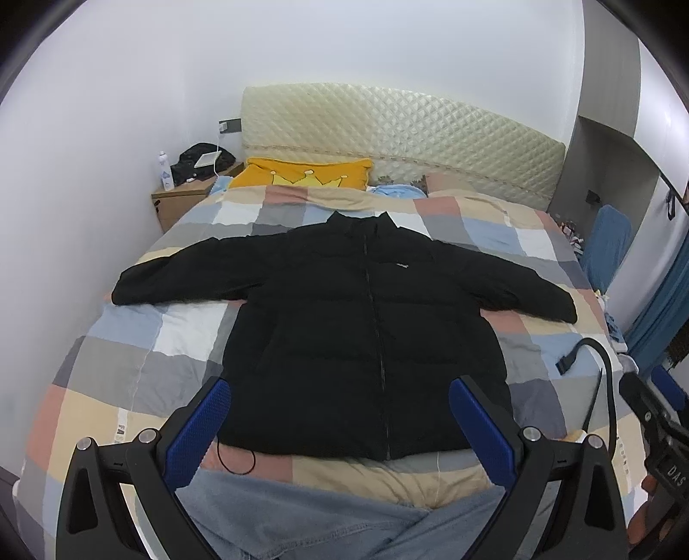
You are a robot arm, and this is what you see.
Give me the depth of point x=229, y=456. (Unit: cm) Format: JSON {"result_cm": 36.6}
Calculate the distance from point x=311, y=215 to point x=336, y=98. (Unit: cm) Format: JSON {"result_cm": 66.3}
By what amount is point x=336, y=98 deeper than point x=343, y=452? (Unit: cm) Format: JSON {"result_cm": 63.2}
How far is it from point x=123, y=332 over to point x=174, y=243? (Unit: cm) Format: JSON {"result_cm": 40.9}
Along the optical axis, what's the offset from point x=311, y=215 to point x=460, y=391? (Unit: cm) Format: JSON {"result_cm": -84.1}
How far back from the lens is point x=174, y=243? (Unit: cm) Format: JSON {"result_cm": 80.0}
